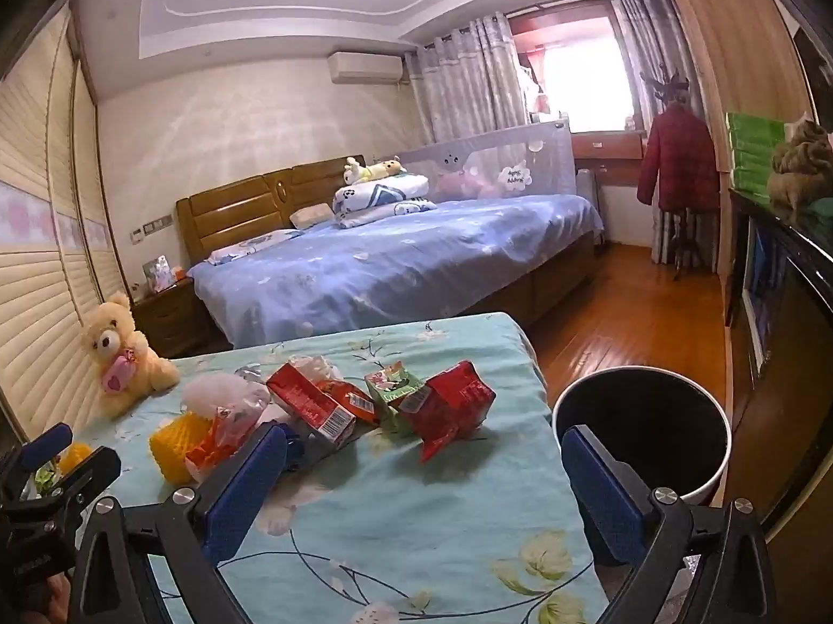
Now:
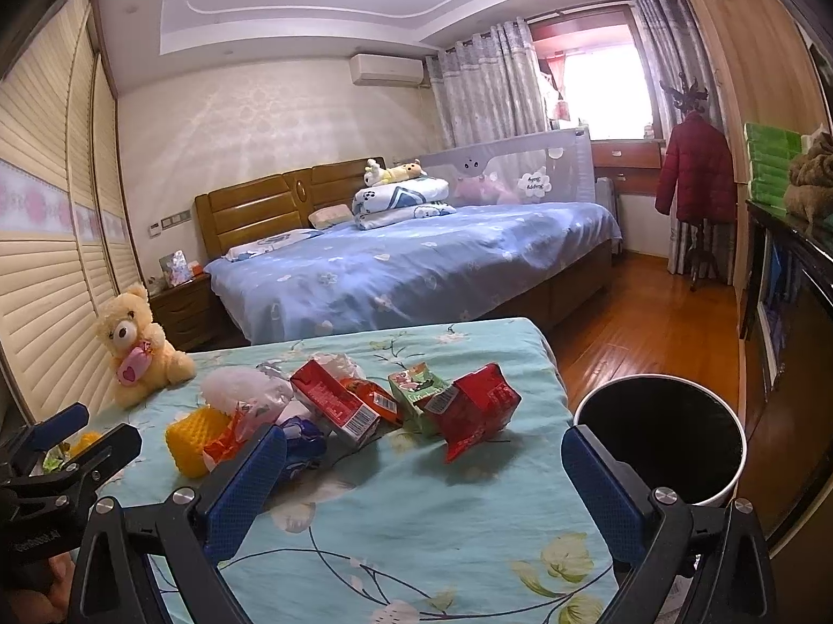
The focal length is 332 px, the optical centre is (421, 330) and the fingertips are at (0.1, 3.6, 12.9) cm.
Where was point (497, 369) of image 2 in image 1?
[470, 366]
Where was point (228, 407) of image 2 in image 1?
[209, 413]
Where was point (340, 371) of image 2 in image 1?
[316, 374]
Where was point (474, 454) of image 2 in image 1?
[450, 453]
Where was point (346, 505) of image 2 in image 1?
[326, 507]
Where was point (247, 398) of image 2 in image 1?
[226, 404]
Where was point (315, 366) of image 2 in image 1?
[290, 370]
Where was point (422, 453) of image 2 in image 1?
[399, 453]
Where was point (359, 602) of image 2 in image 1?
[341, 603]
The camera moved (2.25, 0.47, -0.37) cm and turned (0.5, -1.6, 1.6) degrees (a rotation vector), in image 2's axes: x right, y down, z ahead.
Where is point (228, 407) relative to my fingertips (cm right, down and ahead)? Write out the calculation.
Match in image 1: (209, 413)
Lens distortion: too large to triangulate
Depth by eye ≈ 29.3 cm
Right of the camera ≈ -19.8 cm
Down from the camera ≈ 7.9 cm
From the fingertips = (right, down, depth) - fingertips = (-19.8, 7.9, 29.3) - (0.1, 3.6, 12.9) = (-19.9, 4.3, 16.4) cm
Would the fingertips close on that exact spot? no
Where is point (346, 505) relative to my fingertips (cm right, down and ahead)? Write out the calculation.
Match in image 1: (326, 507)
Lens distortion: too large to triangulate
Depth by eye ≈ 23.9 cm
Right of the camera ≈ -6.1 cm
Down from the camera ≈ 14.3 cm
From the fingertips = (right, down, depth) - fingertips = (-6.1, 14.3, 23.9) - (0.1, 3.6, 12.9) = (-6.2, 10.7, 11.0) cm
Would the fingertips close on that exact spot? no
